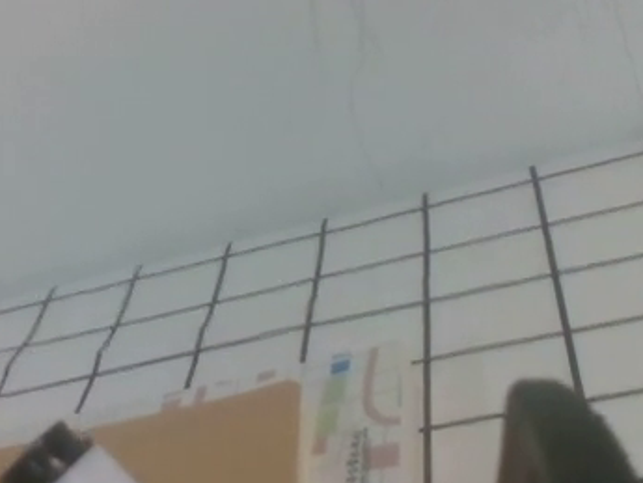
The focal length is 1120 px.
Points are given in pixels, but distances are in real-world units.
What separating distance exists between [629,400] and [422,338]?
88 mm

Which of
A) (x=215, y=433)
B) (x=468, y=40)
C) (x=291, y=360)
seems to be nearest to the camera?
(x=215, y=433)

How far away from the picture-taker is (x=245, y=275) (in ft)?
1.696

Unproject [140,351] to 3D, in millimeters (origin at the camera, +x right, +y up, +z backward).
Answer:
(-78, -48, -482)

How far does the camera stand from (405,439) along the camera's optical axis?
1.151 feet

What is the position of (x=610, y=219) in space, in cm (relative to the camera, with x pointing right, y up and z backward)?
(11.3, 0.9, -45.8)

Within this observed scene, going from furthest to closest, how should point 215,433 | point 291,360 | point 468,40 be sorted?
point 468,40, point 291,360, point 215,433

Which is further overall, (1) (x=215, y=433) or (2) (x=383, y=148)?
(2) (x=383, y=148)

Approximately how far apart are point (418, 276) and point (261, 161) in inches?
4.29

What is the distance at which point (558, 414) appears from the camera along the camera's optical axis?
10.7 cm

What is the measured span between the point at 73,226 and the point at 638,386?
11.86 inches

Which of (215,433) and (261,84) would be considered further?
(261,84)

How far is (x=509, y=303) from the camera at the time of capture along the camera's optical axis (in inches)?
16.74

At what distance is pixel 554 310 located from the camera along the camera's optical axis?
41.1 centimetres

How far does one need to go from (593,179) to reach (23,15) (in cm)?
26.4

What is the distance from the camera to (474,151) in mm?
521

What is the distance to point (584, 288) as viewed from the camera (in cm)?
41.8

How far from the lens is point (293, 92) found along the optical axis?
516 mm

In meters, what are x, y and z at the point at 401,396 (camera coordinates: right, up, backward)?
(0.026, -0.050, -0.365)

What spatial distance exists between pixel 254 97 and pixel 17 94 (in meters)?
0.114

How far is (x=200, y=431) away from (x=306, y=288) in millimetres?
139

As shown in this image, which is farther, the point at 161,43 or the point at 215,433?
the point at 161,43

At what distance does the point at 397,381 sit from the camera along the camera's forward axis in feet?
1.214
